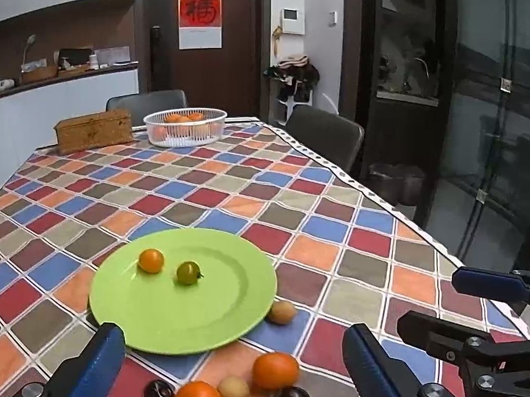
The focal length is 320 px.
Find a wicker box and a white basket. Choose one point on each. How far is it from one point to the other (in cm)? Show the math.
Wicker box: at (103, 129), depth ≈ 90.9 cm
White basket: at (163, 134), depth ≈ 86.3 cm
Gap across the image ≈ 22.0 cm
Depth gap = 90.9 - 86.3 = 4.6 cm
Distance = √(gap across the image² + depth gap²) = √(22.0² + 4.6²) = 22.5 cm
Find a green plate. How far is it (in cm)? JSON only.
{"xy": [163, 316], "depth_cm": 33.9}
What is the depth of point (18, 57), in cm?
156.4
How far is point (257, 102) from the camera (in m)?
2.38
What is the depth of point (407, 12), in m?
1.78
